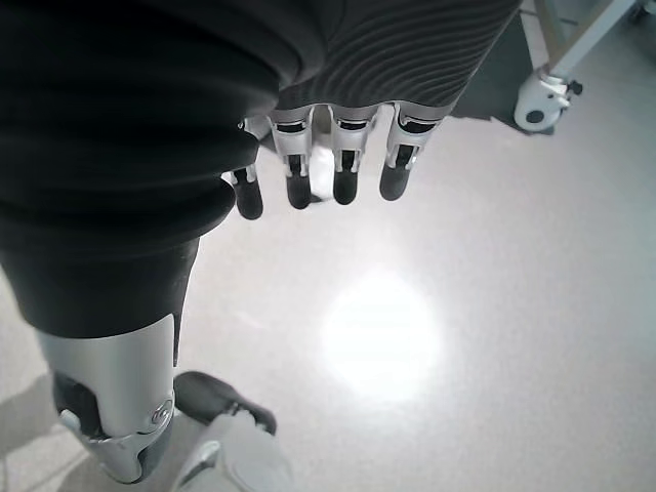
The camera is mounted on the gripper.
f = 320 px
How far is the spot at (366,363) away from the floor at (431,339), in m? 0.133 m
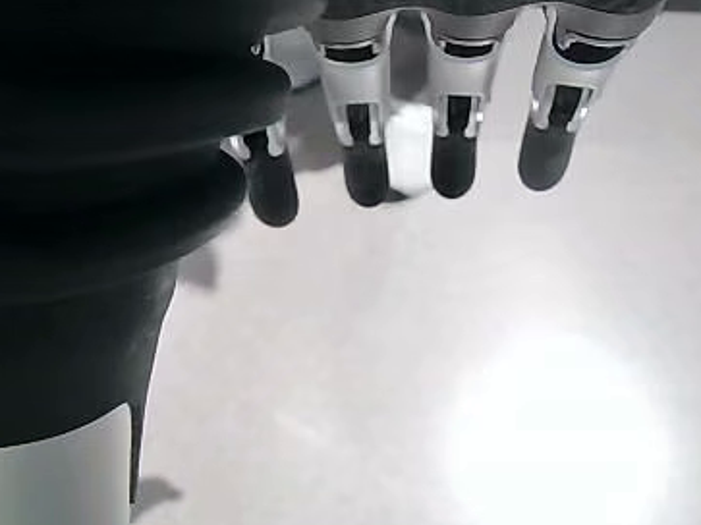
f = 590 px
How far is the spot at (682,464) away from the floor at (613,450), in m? 0.067 m
